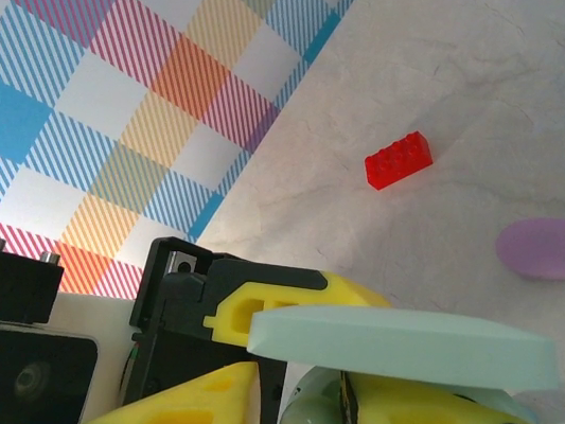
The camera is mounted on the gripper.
Operator: From where the camera stands, is pixel x=139, y=159 or pixel x=429, y=67 closer?
Robot: Pixel x=429, y=67, I think.
Operator: Please report the distance between the lens and pixel x=36, y=24.
Robot: 19.8 in.
Operator: Need depth of the red brick located at x=399, y=159 from the camera.
Robot: About 16.0 in from the camera.
Operator: Which object lies further away from the lens, pixel x=266, y=413 or pixel x=334, y=265?
Robot: The farther one is pixel x=334, y=265.
Operator: Not the pixel distance, the real one: how far is pixel x=429, y=67 from the red brick located at x=399, y=159?
Robot: Around 5.0 in.
Operator: please estimate depth for pixel x=294, y=261
Robot: Roughly 19.1 in from the viewpoint.
Operator: Quick check: how far is pixel x=334, y=265 from pixel x=36, y=24?
Robot: My estimate is 17.6 in.
Operator: How far is pixel x=229, y=287 from me, looking through this camera?
Robot: 5.1 in, roughly.
